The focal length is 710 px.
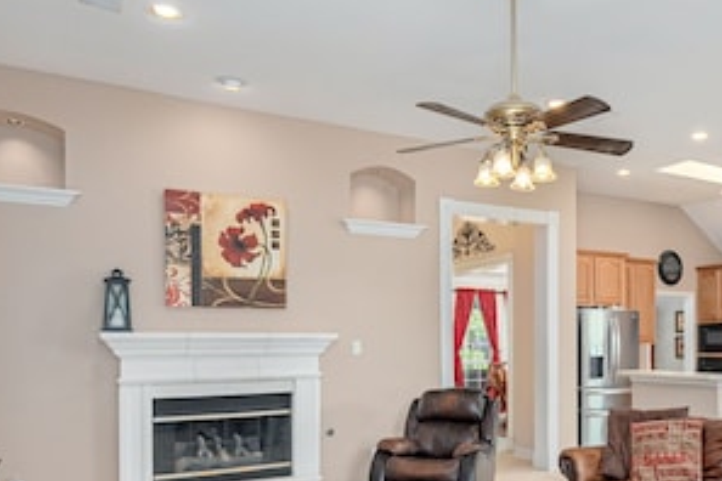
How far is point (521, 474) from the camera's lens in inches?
255

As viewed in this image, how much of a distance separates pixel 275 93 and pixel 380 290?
5.58ft

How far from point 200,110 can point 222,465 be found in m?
2.58

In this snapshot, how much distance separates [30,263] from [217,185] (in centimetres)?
130

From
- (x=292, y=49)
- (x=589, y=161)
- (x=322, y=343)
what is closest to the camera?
(x=292, y=49)

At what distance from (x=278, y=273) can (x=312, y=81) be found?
1.47 meters

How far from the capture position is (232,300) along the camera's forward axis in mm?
5561

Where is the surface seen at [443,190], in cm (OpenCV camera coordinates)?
(75, -42, 632)

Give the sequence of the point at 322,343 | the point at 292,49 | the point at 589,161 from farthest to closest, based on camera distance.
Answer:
the point at 589,161
the point at 322,343
the point at 292,49

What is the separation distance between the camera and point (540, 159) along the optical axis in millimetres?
3379

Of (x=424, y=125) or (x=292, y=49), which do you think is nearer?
(x=292, y=49)

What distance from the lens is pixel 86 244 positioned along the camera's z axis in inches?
210

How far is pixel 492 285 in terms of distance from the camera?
9.58m

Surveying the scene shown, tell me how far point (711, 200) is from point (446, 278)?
12.9 ft

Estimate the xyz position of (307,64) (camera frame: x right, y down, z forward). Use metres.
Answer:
(-0.28, -1.07, 4.82)

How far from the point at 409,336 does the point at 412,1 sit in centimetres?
299

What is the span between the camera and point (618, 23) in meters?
3.87

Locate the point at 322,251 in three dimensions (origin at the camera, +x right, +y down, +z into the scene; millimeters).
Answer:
(-268, 108, 5888)

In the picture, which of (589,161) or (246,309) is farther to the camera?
(589,161)

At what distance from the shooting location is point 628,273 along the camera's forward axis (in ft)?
25.7

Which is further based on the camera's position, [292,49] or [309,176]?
[309,176]

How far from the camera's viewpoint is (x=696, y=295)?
27.9 feet

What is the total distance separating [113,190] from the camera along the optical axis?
543 cm
